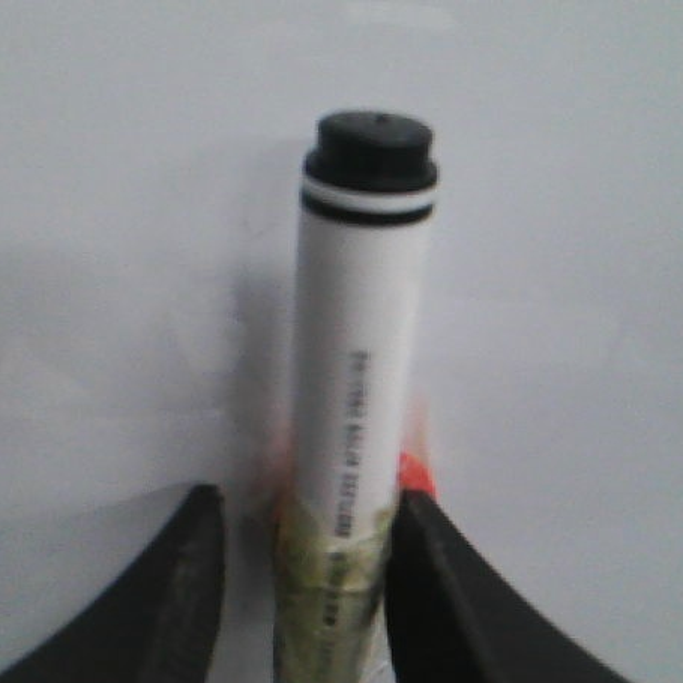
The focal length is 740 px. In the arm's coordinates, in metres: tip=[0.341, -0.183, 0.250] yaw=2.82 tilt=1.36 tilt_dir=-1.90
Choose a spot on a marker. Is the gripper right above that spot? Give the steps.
Marker: at (368, 180)
Where the gripper would land: (309, 541)
Gap right in the image: about 0.001 m
Gap up in the image: about -0.007 m (as if seen from straight overhead; perspective puts the point's pixel above the landing spot)
Image right, in the arm's axes = (cos(yaw), sin(yaw)) = (cos(2.82), sin(2.82)) = (-0.949, 0.316)
Image up, in the arm's axes = (-sin(yaw), cos(yaw)) = (-0.316, -0.949)
Move = gap right * image right + gap up * image up = 0.001 * (-0.949, 0.316) + (-0.007) * (-0.316, -0.949) = (0.001, 0.007) m
New position = tip + move = (0.341, -0.183) + (0.001, 0.007) = (0.342, -0.176) m
Length of the move = sqrt(0.001^2 + 0.007^2) = 0.007 m
Lined up (within 0.02 m)? 0.007 < 0.02, so yes
